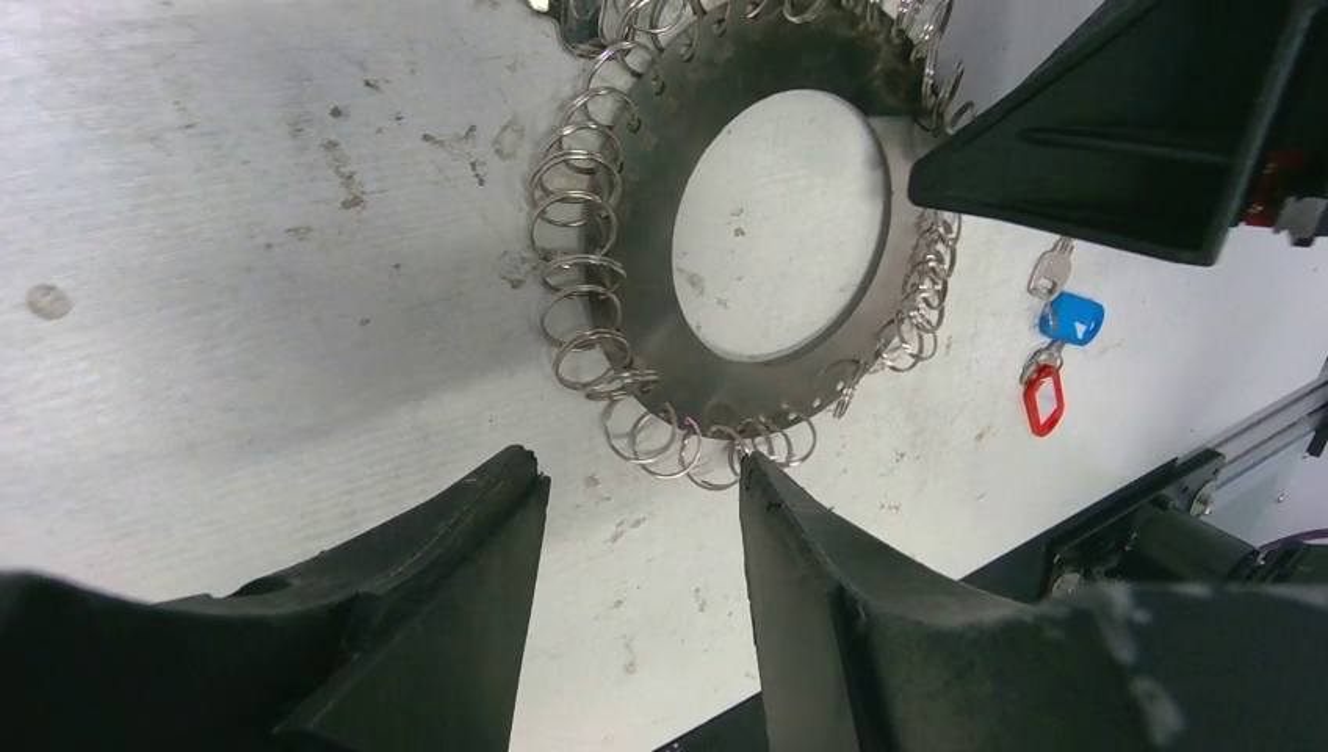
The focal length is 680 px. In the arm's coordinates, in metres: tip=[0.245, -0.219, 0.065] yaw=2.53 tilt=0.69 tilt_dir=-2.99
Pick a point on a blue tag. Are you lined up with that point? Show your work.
Blue tag: at (1071, 317)
Going straight down, the gripper lands at: (543, 371)
Gap right in the picture: about 0.256 m
Gap up in the picture: about -0.026 m (measured in the arm's xy plane; from this camera angle, the point appears above the landing spot)
Picture right, in the arm's axes = (cos(yaw), sin(yaw)) = (cos(2.53), sin(2.53)) = (-0.819, 0.574)
Picture up, in the arm's axes = (-sin(yaw), cos(yaw)) = (-0.574, -0.819)
Move = gap right * picture right + gap up * picture up = 0.256 * (-0.819, 0.574) + (-0.026) * (-0.574, -0.819) = (-0.195, 0.168) m
Goal = tip + move = (0.245, -0.219) + (-0.195, 0.168) = (0.050, -0.051) m
Length of the move = sqrt((-0.195)^2 + 0.168^2) = 0.257 m
Lined up (within 0.02 m)? 0.257 >= 0.02, so no
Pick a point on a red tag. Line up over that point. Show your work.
Red tag: at (1043, 398)
Going straight down, the gripper lands at: (543, 371)
Gap right in the picture: about 0.258 m
Gap up in the picture: about -0.070 m
Picture right, in the arm's axes = (cos(yaw), sin(yaw)) = (cos(2.53), sin(2.53)) = (-0.819, 0.574)
Picture up, in the arm's axes = (-sin(yaw), cos(yaw)) = (-0.574, -0.819)
Move = gap right * picture right + gap up * picture up = 0.258 * (-0.819, 0.574) + (-0.070) * (-0.574, -0.819) = (-0.171, 0.205) m
Goal = tip + move = (0.245, -0.219) + (-0.171, 0.205) = (0.074, -0.014) m
Length of the move = sqrt((-0.171)^2 + 0.205^2) = 0.267 m
Lined up already (within 0.02 m)? 0.267 >= 0.02, so no
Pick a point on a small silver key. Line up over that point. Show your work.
Small silver key: at (1048, 278)
Going straight down, the gripper lands at: (543, 371)
Gap right in the picture: about 0.235 m
Gap up in the picture: about -0.004 m
Picture right, in the arm's axes = (cos(yaw), sin(yaw)) = (cos(2.53), sin(2.53)) = (-0.819, 0.574)
Picture up, in the arm's axes = (-sin(yaw), cos(yaw)) = (-0.574, -0.819)
Move = gap right * picture right + gap up * picture up = 0.235 * (-0.819, 0.574) + (-0.004) * (-0.574, -0.819) = (-0.190, 0.138) m
Goal = tip + move = (0.245, -0.219) + (-0.190, 0.138) = (0.055, -0.081) m
Length of the move = sqrt((-0.190)^2 + 0.138^2) = 0.235 m
Lined up already (within 0.02 m)? 0.235 >= 0.02, so no
